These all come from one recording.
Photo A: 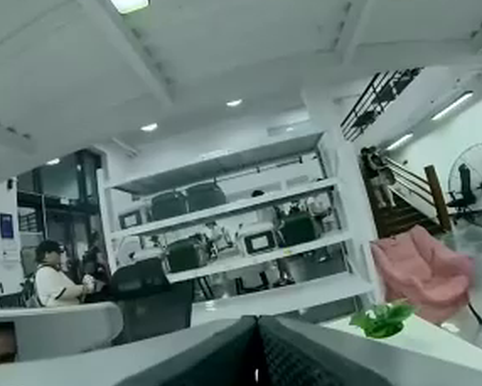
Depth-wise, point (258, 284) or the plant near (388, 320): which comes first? The plant near (388, 320).
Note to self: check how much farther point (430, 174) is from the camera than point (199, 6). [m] 2.47 m.
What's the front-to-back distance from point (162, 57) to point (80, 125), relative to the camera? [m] 0.57 m.
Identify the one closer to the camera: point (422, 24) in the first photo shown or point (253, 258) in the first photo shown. Point (253, 258) in the first photo shown.
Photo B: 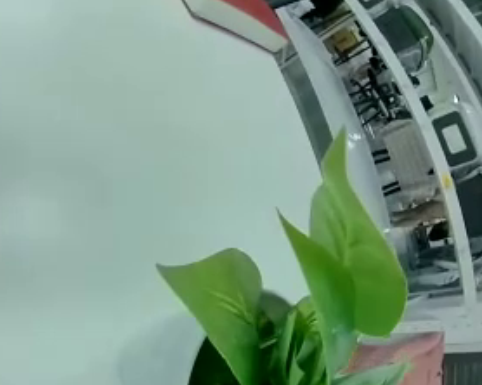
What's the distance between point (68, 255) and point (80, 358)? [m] 0.07 m.
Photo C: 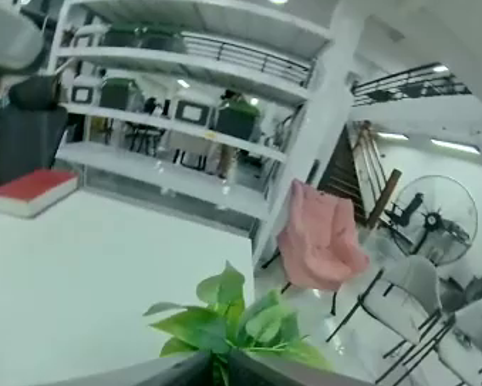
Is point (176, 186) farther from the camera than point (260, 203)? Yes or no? No.
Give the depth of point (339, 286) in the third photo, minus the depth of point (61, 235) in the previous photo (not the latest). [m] 1.35 m.
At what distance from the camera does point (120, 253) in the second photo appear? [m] 0.18 m.
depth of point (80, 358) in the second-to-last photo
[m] 0.13 m.
